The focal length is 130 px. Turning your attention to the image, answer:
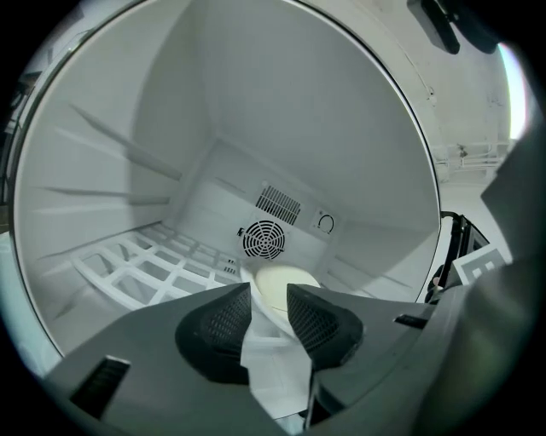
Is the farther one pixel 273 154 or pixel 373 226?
pixel 373 226

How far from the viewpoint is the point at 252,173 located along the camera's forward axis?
219 mm

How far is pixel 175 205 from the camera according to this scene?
0.582 ft

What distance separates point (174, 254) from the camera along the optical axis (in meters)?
0.122

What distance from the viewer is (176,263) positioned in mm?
109

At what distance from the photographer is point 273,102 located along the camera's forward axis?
0.093m

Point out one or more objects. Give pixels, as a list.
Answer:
- plate (286,278)

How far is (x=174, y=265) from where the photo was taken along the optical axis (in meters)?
0.104

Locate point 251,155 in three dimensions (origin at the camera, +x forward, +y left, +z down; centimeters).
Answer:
(21.2, 3.9, -11.1)

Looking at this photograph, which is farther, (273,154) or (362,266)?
(362,266)

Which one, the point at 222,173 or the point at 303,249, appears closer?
the point at 222,173

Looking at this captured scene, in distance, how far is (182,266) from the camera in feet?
0.361

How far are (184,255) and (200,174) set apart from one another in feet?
0.432

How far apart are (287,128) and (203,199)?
6.56 inches

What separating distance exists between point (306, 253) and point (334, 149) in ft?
0.711

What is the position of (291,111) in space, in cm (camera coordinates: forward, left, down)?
(9.8, -1.7, -9.8)

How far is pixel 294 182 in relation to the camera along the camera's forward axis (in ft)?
0.801

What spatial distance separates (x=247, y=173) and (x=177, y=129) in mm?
131
